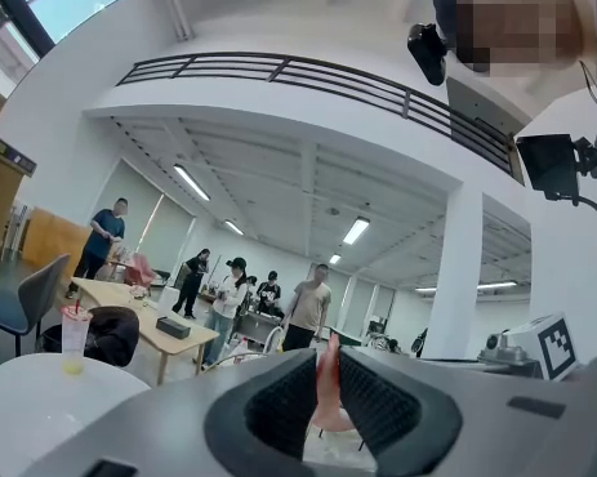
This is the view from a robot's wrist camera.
Q: Between the point at (475, 157) and the shrimp at (328, 383), which is at greater depth? Reply in plain English.
A: Ranking the point at (475, 157) and the shrimp at (328, 383) by depth, the farther comes out as the point at (475, 157).
Q: Is it the point at (368, 150) or the point at (396, 190) that's closer to the camera? Reply in plain English.
A: Checking the point at (368, 150) against the point at (396, 190), the one with less depth is the point at (368, 150).
Q: If I'm looking through this camera, how far away is the point at (374, 224)? Round it. Reply in plain English.
A: The depth at the point at (374, 224) is 3.2m.
Q: What's the camera depth reading for the point at (384, 94)? Round it. Reply in plain English.
A: From where the picture was taken, the point at (384, 94) is about 1.8m away.
Q: Distance of the point at (208, 215) from the lens? Round it. Reply in plain English.
A: The camera's distance to the point at (208, 215) comes out to 5.3m.
Q: Camera distance of the point at (166, 275)? Round it. Reply in plain English.
A: The point at (166, 275) appears at a camera distance of 5.0m.
